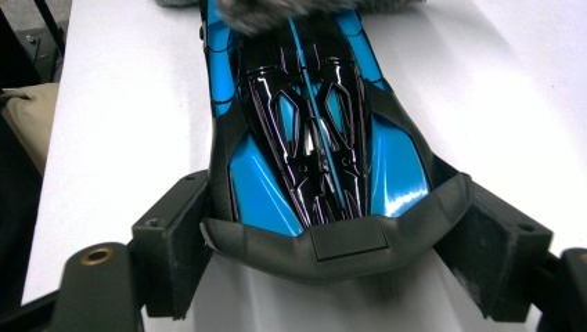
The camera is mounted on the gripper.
what's the real distance the point at (270,313) to the point at (216,257)
[millimetres] Leave out the unit. 25
Is the point at (187,97) less than 200 mm out from the lens? Yes
From where this photo was taken, how far away is the point at (465,256), in millimetres? Leave out the unit. 72
camera to the point at (270,313) distance pls
[millimetres] Leave out the unit. 91
In this picture, how far from the camera is the point at (566,184), in millimetres? Leave out the unit. 115
Which is further into the scene, the point at (373,260) or the point at (453,60)? point at (453,60)
Tell me the distance from the viewpoint to the point at (216,257). [millimetres] Leave out the unit. 99
